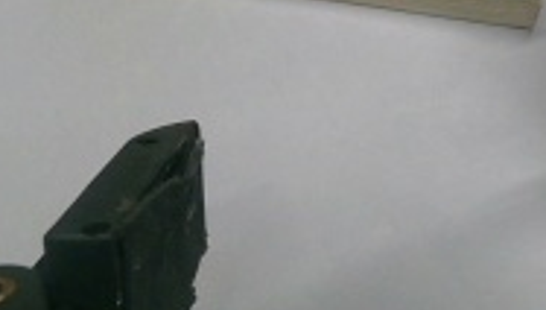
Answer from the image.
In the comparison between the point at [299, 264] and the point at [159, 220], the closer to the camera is the point at [159, 220].
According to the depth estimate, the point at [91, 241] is 7.0 centimetres from the camera.
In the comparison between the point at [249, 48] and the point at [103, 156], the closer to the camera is the point at [103, 156].
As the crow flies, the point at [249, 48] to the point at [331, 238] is 6.8 centimetres.
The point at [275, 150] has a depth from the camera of 16.2 centimetres.
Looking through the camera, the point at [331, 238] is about 14.6 centimetres away.
